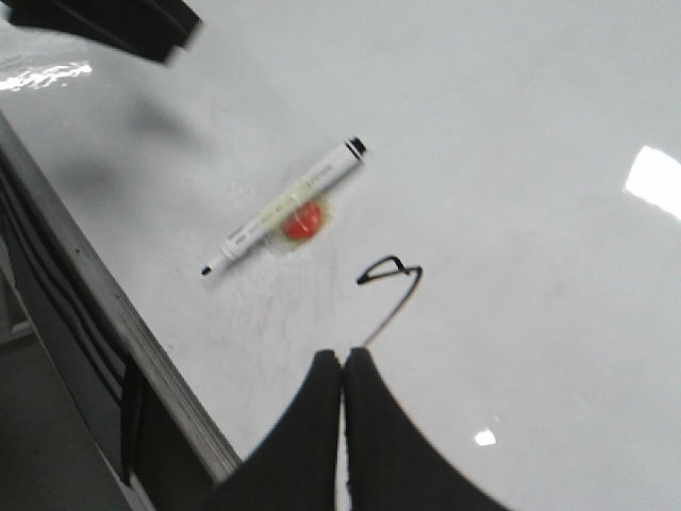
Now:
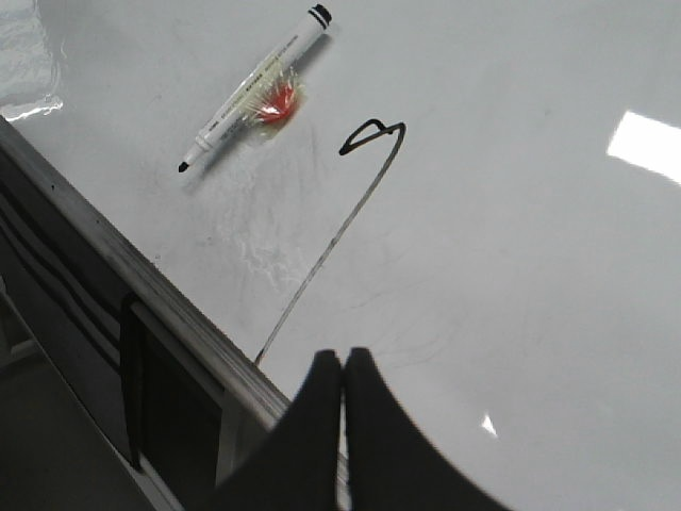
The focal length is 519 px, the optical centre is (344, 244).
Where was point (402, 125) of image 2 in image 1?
[420, 268]
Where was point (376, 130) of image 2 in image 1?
[394, 267]
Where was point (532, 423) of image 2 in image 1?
out of view
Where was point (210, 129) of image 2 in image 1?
[236, 241]
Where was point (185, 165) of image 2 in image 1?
[208, 269]
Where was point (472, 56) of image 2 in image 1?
[494, 217]
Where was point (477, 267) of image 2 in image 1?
[472, 432]
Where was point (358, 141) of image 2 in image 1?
[376, 274]
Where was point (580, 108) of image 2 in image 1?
[588, 295]
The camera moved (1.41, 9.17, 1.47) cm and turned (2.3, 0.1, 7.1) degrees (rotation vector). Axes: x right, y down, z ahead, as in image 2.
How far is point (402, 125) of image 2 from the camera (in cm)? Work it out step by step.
In image 1: (420, 268)
Lens distortion: small
Without the rotation = (420, 268) rotated by (-2.3, -0.1, -7.1) degrees = (423, 279)
Parallax in y = 279 − 125 = 154 px
Pixels from centre = 279 − 244 = 35 px
Depth = (focal length × move down − pixels from centre × move ahead) / parallax = (519 × 9.17 − 35 × 1.47) / 154 = (4759.23 − 51.45) / 154 = 4707.78 / 154 = 30.6 cm
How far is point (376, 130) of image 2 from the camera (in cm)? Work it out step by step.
In image 1: (394, 267)
Lens distortion: small
Without the rotation = (394, 267) rotated by (-2.3, -0.1, -7.1) degrees = (397, 282)
Parallax in y = 282 − 130 = 152 px
Pixels from centre = 282 − 244 = 38 px
Depth = (focal length × move down − pixels from centre × move ahead) / parallax = (519 × 9.17 − 38 × 1.47) / 152 = (4759.23 − 55.86) / 152 = 4703.37 / 152 = 30.9 cm
